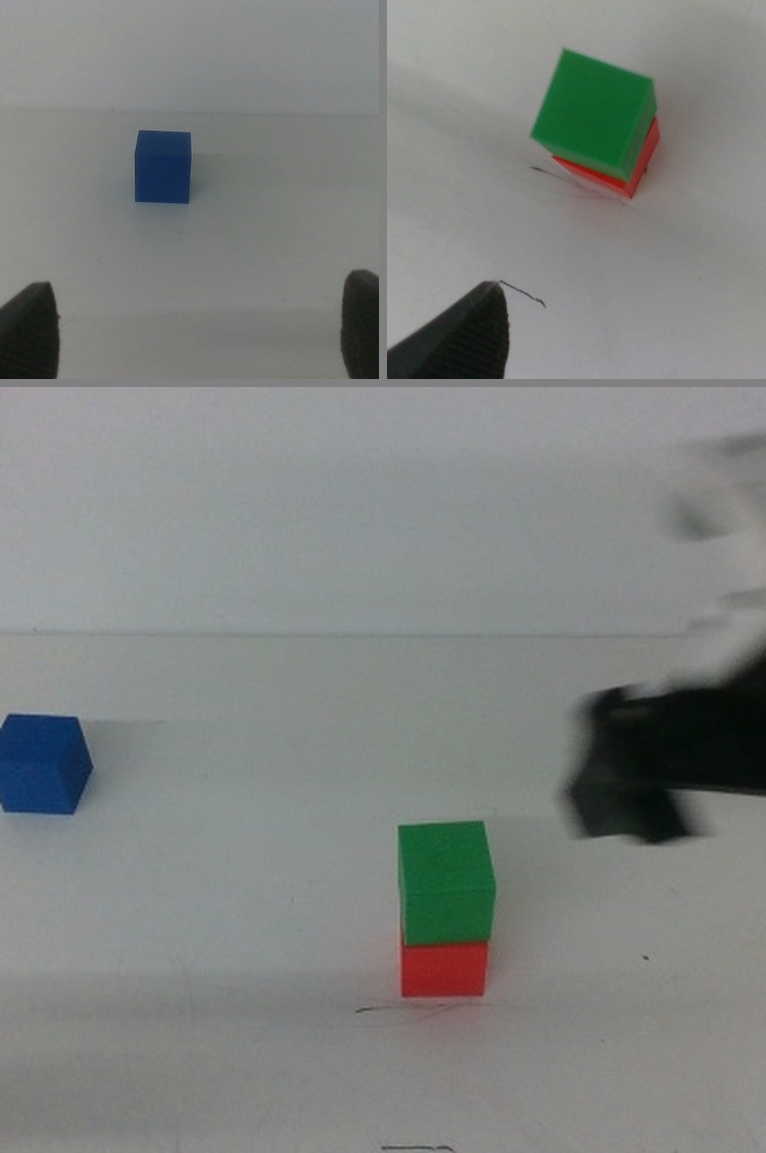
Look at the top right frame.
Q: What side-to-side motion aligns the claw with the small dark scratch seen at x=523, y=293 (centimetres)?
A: 8.3 centimetres left or so.
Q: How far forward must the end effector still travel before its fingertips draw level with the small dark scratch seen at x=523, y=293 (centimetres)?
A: About 20.1 centimetres.
